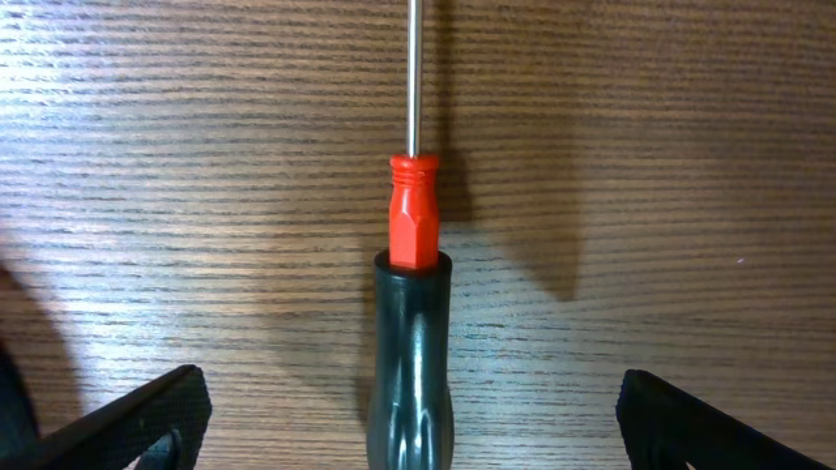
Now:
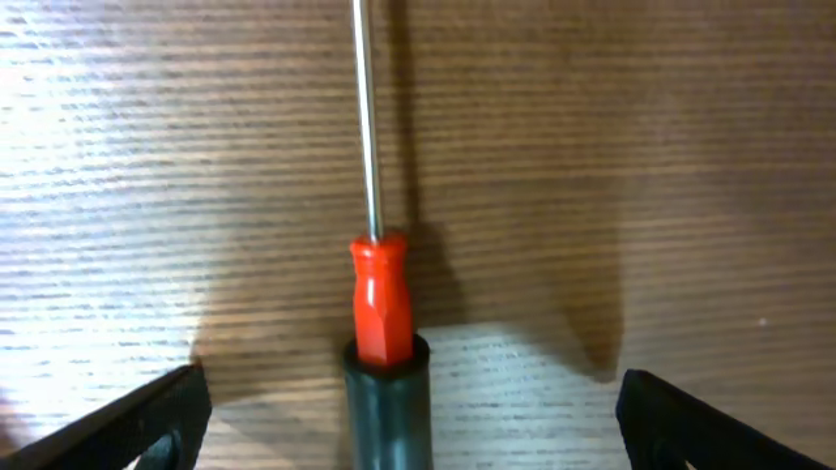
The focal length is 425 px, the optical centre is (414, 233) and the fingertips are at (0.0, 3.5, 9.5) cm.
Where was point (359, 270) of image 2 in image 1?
[397, 181]
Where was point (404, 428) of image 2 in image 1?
[426, 328]
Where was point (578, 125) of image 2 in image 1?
[593, 67]
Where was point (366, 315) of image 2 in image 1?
[400, 222]
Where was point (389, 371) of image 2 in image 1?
[417, 274]
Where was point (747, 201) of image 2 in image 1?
[737, 147]
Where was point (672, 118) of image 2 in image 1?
[676, 66]
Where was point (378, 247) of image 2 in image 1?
[415, 159]
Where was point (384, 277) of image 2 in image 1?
[419, 187]
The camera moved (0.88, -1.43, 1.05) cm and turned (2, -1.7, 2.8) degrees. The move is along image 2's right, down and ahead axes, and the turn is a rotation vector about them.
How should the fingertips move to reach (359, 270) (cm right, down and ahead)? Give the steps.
In image 1: (397, 181)
Lens distortion: small
With the camera's turn undone = (397, 181) rotated by (-2, 1.7, -2.8) degrees = (408, 197)
Shift in y = 197 - 270 = -73 px
Pixels from centre = 197 - 233 = -36 px
Depth = (focal length * move down - pixels from centre * move ahead) / shift = (425 * (-1.43) - (-36) * 1.05) / (-73) = (-607.75 - (-37.8)) / (-73) = -569.95 / (-73) = 7.8 cm
Right of the camera = (x - centre x) * depth / focal length = (359 - 414) * 7.8 / 425 = -1.0 cm
Down from the camera = (y - centre y) * depth / focal length = (270 - 233) * 7.8 / 425 = 0.7 cm
Offset = (right, down, depth) - fingertips = (-1.0, 0.7, 7.8) - (0.0, 3.5, 9.5) = (-1.0, -2.8, -1.7) cm
Is that point where the fingertips would close? no
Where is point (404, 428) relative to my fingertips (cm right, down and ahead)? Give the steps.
In image 1: (426, 328)
Lens distortion: small
With the camera's turn undone = (426, 328) rotated by (-2, 1.7, -2.8) degrees = (444, 343)
Shift in y = 343 - 428 = -85 px
Pixels from centre = 343 - 233 = 110 px
Depth = (focal length * move down - pixels from centre * move ahead) / shift = (425 * (-1.43) - 110 * 1.05) / (-85) = (-607.75 - 115.5) / (-85) = -723.25 / (-85) = 8.5 cm
Right of the camera = (x - centre x) * depth / focal length = (404 - 414) * 8.5 / 425 = -0.2 cm
Down from the camera = (y - centre y) * depth / focal length = (428 - 233) * 8.5 / 425 = 3.9 cm
Offset = (right, down, depth) - fingertips = (-0.2, 3.9, 8.5) - (0.0, 3.5, 9.5) = (-0.2, 0.4, -1.0) cm
Is that point where the fingertips would close? yes
